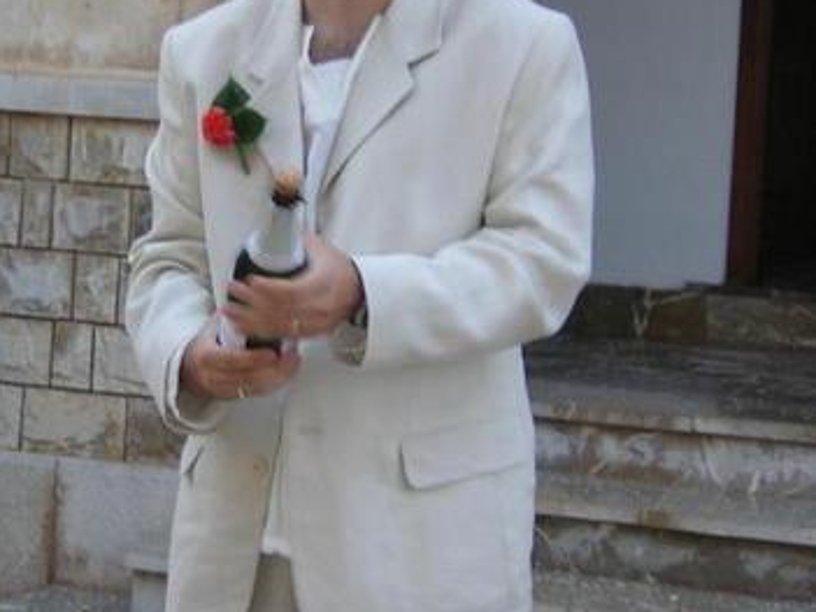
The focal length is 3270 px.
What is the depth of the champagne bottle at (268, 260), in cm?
334.0
